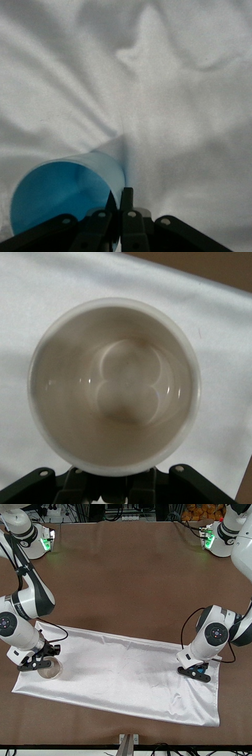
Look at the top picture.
camera to the blue cup at (x=59, y=194) distance pls
(in centimetres) A rough figure will do.

19

depth of the surface at (x=213, y=187)
(in centimetres) A rough figure will do.

20

Compute the depth of the surface at (x=36, y=180) in camera coordinates. (in centimetres) A rough figure will do.

17

The surface at (x=250, y=220) — depth? (in centimetres) A rough figure will do.

20

what is the distance from camera to the surface at (x=176, y=211) minus the distance to the surface at (x=204, y=244)
(in centimetres) A rough figure will do.

11

